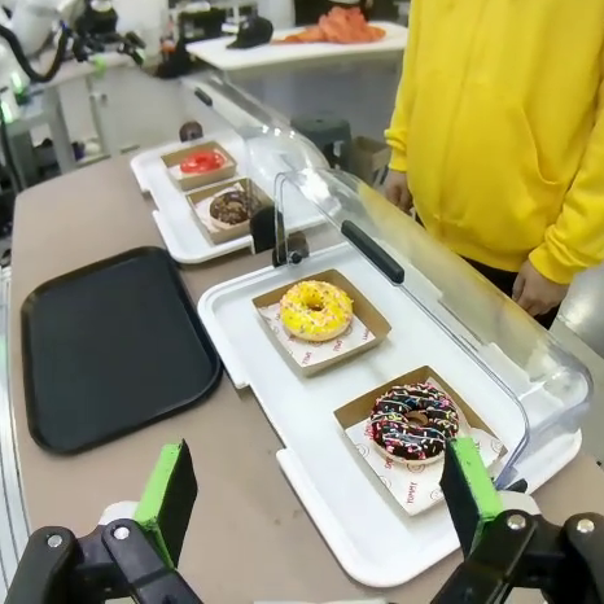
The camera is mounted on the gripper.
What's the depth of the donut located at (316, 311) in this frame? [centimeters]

about 61 cm

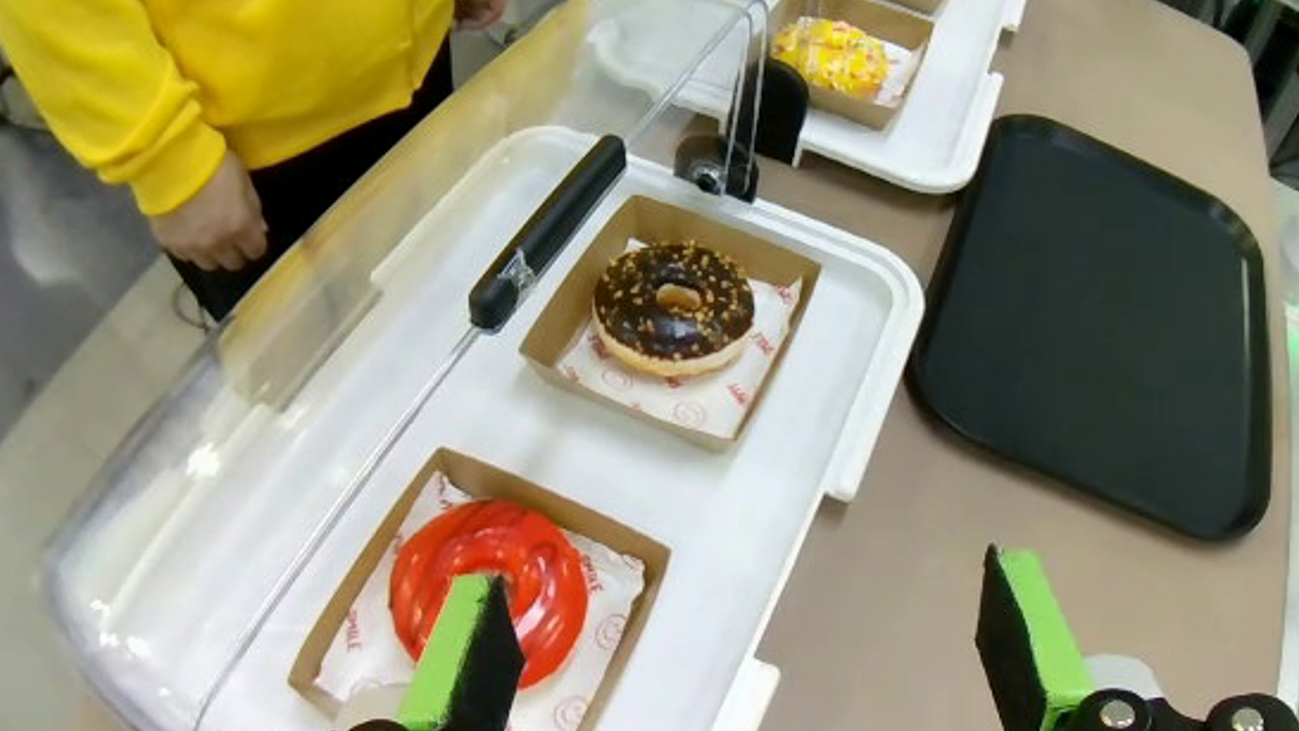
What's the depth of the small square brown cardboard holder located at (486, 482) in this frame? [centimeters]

about 42 cm

